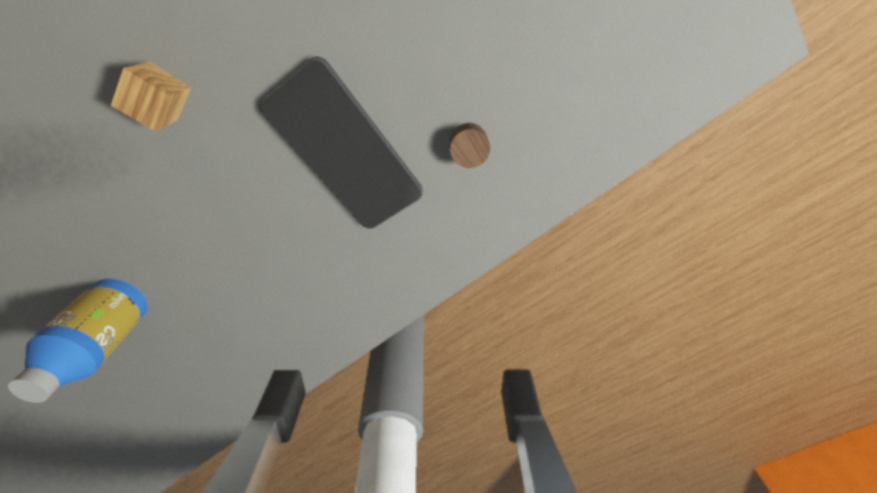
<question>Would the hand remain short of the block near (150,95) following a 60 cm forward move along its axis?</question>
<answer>No.</answer>
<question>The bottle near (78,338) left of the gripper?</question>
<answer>Yes.</answer>
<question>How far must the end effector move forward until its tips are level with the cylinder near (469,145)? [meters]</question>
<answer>0.27 m.</answer>
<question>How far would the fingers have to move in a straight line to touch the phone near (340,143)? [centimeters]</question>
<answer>29 cm.</answer>
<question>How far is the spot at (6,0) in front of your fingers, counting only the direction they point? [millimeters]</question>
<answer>282 mm.</answer>
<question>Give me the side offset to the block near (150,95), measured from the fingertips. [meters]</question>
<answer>Left 0.21 m.</answer>
